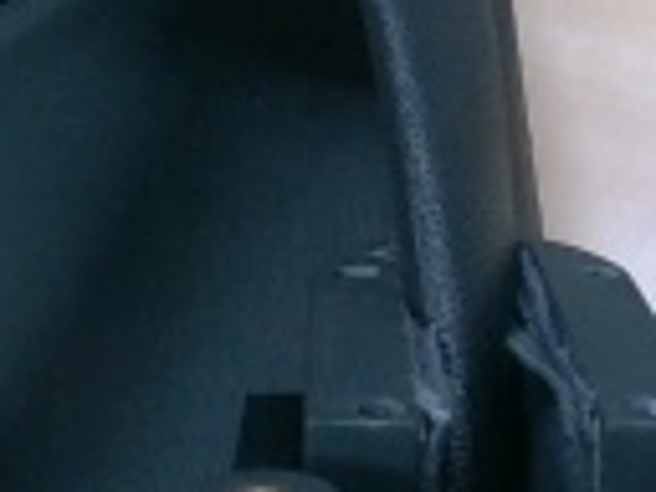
<question>How far back from the lens is the point at pixel [448, 212]?</question>
<answer>~93mm</answer>
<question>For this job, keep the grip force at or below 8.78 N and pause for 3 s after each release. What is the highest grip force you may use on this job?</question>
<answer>The highest grip force allowed is 8.78 N.</answer>
<question>I want to know how far the point at [187, 84] is from the camera.</question>
<answer>~180mm</answer>
<question>Range to the point at [479, 386]?</question>
<answer>~87mm</answer>
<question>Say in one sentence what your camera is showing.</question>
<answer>A blurry close-up shows a dark, hollow container-like object with a raised edge, blocky dark parts with worn, ragged edges near the bottom right, and a pale surface beyond.</answer>
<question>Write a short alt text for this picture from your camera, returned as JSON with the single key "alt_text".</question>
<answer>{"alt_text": "Blurry close-up of dark blue-grey parts with a raised edge, next to a pale surface"}</answer>
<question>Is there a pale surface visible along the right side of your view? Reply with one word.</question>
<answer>Yes</answer>
